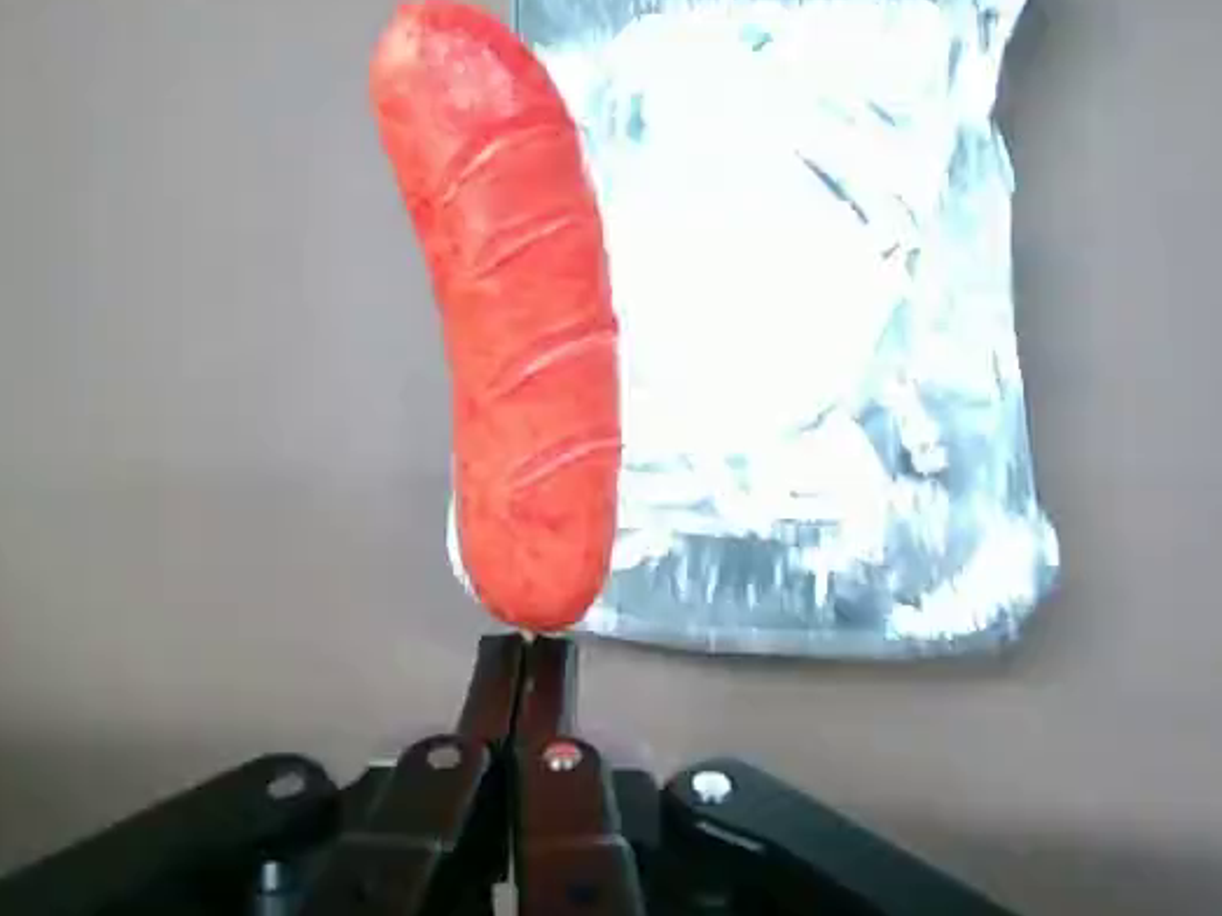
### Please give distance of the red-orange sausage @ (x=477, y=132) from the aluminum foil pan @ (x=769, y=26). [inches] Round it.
8 inches.

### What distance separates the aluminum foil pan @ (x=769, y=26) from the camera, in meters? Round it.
0.29 meters.

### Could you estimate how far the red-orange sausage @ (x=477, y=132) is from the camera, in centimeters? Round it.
12 centimeters.

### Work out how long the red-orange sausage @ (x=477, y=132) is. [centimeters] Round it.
9 centimeters.

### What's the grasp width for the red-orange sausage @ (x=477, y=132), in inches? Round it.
1 inch.

